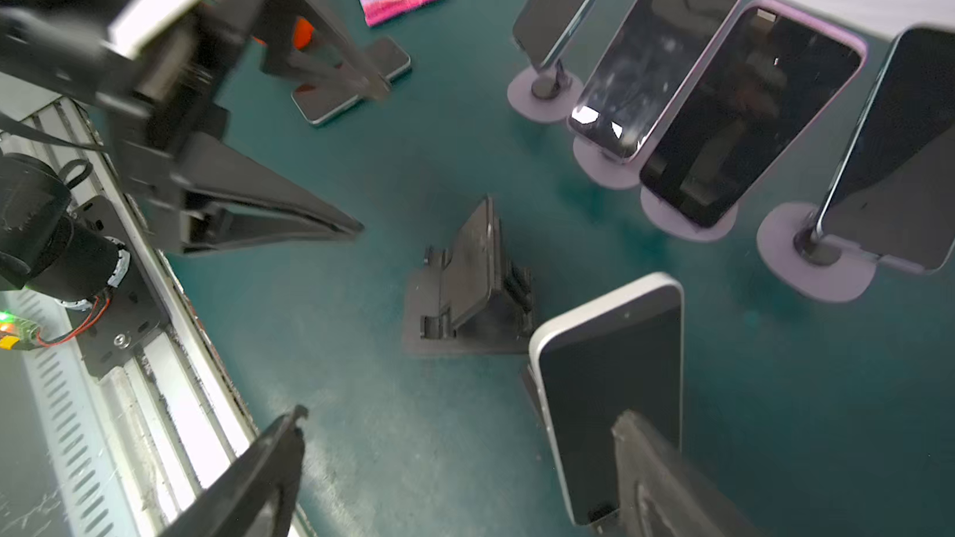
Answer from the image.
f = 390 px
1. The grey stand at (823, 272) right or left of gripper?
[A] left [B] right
B
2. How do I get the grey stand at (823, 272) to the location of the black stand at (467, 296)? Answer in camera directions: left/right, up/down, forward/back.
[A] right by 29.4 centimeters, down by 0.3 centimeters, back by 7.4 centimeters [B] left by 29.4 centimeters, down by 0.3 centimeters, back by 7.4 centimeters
B
